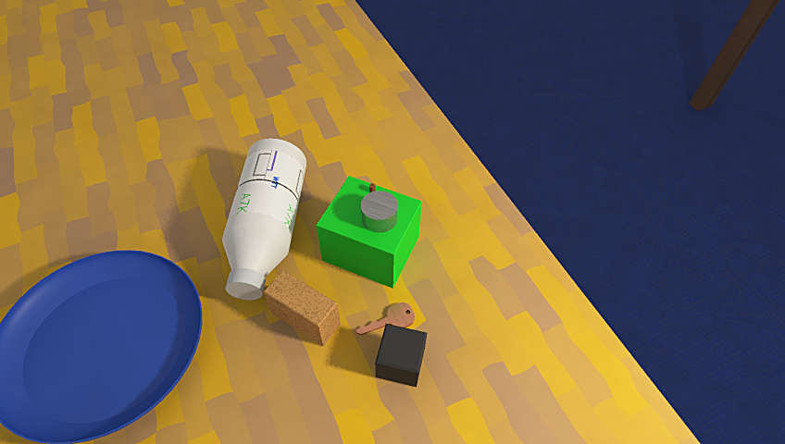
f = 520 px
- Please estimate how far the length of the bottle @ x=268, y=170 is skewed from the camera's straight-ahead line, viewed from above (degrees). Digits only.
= 2
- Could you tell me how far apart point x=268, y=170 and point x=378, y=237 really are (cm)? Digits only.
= 12.3
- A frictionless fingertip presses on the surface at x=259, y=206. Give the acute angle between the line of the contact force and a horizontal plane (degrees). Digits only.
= 81
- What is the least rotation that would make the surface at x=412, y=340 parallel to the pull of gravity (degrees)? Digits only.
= 90
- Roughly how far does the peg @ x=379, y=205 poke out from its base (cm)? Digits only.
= 1.8
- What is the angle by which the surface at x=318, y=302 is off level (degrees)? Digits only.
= 0
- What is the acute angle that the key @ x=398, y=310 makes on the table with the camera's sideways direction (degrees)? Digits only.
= 22
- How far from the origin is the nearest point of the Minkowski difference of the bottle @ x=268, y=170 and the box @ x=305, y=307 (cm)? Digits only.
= 0.6
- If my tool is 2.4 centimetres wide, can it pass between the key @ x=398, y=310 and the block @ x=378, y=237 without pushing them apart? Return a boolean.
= false
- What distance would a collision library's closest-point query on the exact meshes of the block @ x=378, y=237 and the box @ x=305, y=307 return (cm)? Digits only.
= 4.3
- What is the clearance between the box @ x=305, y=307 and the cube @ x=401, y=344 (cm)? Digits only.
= 4.1
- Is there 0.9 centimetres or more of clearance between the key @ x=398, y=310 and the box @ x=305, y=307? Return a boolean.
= true
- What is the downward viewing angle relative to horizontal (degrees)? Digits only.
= 53
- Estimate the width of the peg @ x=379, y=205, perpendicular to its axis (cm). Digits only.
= 3.0
